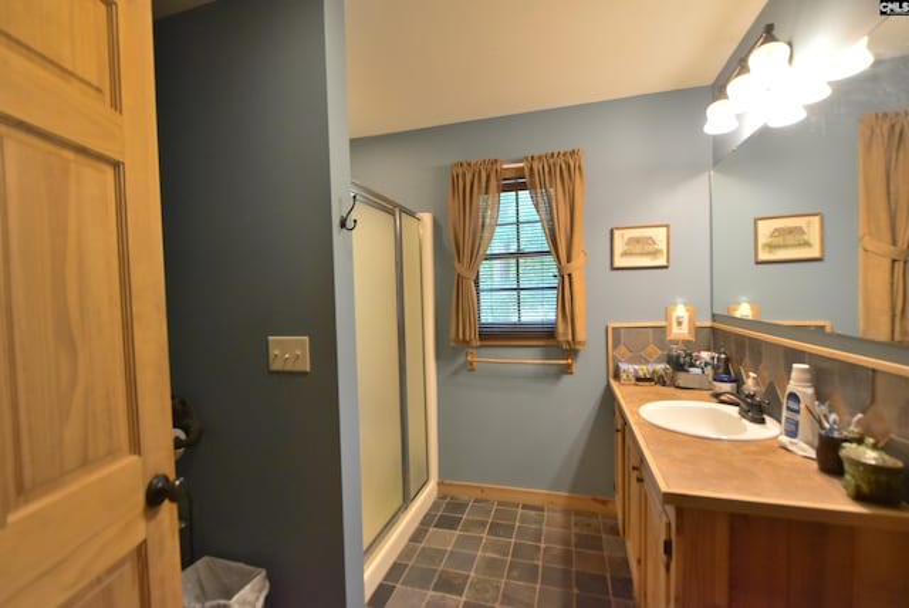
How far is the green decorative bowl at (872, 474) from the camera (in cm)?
82.4
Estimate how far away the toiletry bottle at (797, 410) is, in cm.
116.6
